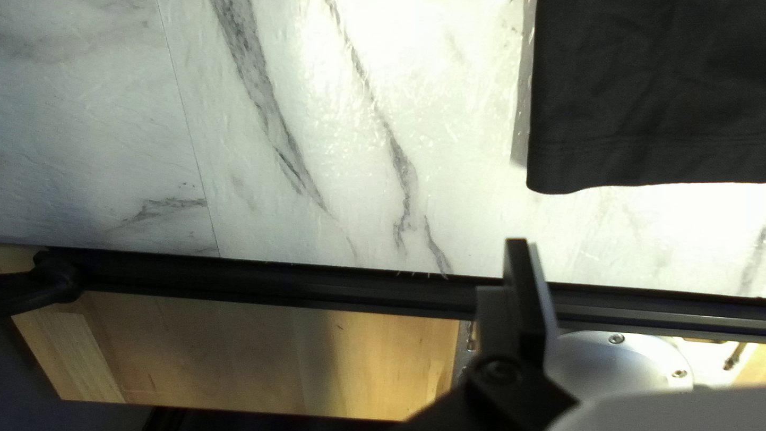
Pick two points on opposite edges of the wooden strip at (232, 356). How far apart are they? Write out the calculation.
True span: about 28.4 cm
Edges: (26, 341), (452, 372)
Span in the image = sqrt((452 - 26)^2 + (372 - 341)^2) = 427 px
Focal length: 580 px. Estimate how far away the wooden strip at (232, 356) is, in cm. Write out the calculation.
Depth = focal length * true span / span in the image = 580 * 28.4 / 427 = 38.6 cm
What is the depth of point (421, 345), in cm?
38.1
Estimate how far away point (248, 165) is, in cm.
28.1
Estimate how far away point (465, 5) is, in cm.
23.0
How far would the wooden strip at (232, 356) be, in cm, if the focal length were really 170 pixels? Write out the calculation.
Depth = focal length * true span / span in the image = 170 * 28.4 / 427 = 11.3 cm
